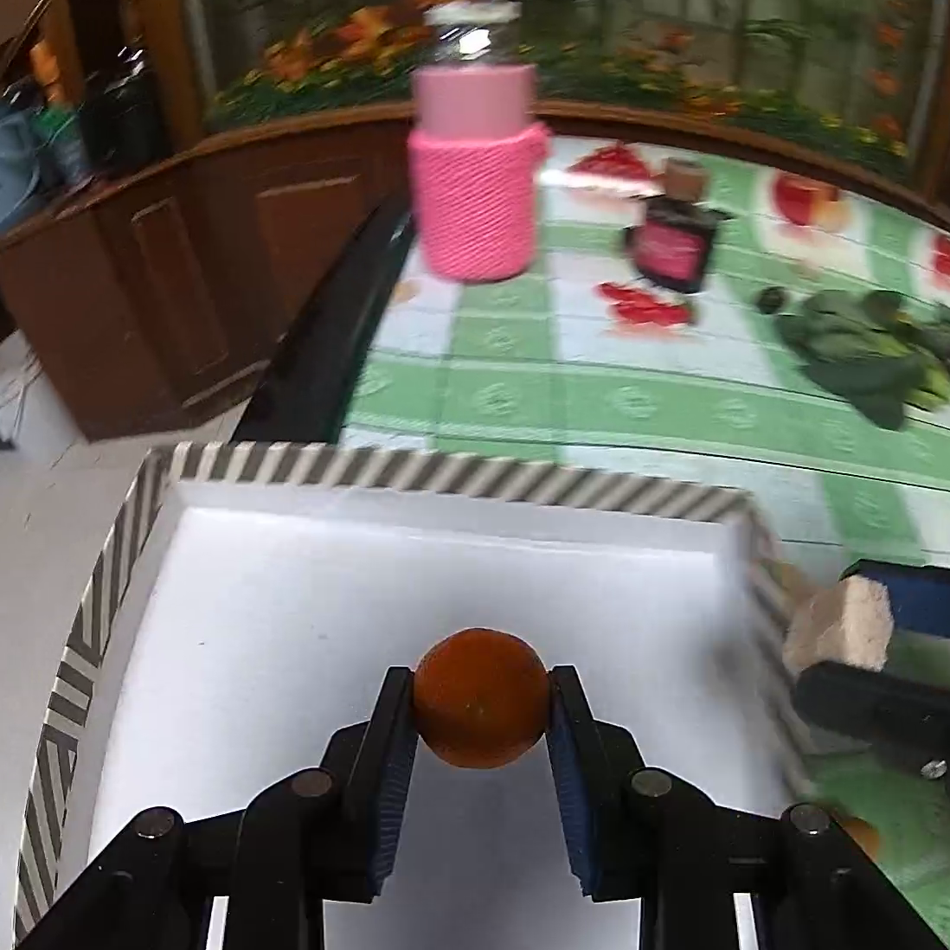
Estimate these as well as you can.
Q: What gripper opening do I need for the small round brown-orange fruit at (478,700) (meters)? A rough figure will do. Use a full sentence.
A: The small round brown-orange fruit at (478,700) is roughly 0.03 meters across.
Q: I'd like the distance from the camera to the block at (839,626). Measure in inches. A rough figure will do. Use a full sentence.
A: The z-distance from the camera to the block at (839,626) is 4 inches.
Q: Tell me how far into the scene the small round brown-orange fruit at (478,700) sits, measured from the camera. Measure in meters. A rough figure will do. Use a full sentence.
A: The small round brown-orange fruit at (478,700) is at a depth of 0.10 meters.
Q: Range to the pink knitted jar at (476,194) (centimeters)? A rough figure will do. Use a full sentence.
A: In this image, the depth of the pink knitted jar at (476,194) is roughly 26 centimeters.
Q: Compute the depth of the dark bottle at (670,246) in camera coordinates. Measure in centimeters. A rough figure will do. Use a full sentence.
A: From where the picture was taken, the dark bottle at (670,246) is about 29 centimeters away.
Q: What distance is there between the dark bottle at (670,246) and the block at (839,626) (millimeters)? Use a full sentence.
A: Between the dark bottle at (670,246) and the block at (839,626), the distance is 294 millimeters.
